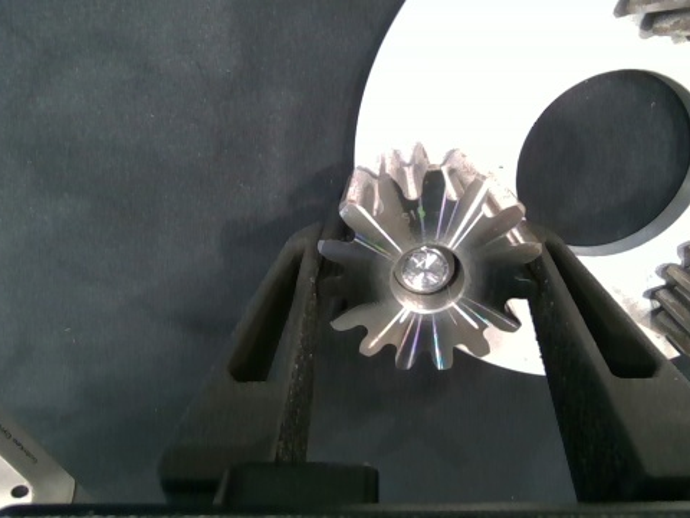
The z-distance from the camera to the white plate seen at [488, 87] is 4.4 inches.
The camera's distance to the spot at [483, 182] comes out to 3.9 inches.
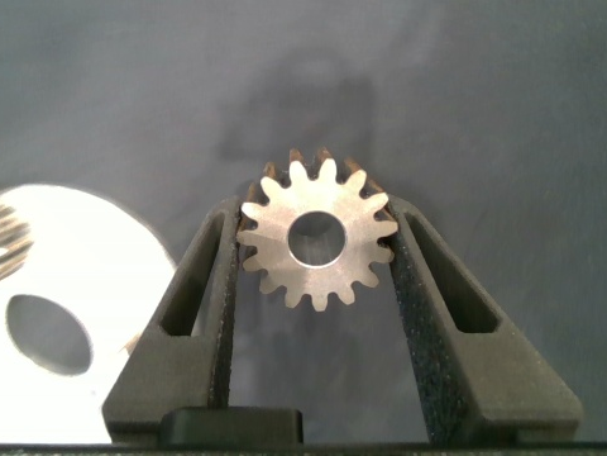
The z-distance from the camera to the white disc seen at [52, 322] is 7.4 inches.
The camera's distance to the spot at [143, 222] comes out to 6.9 inches.
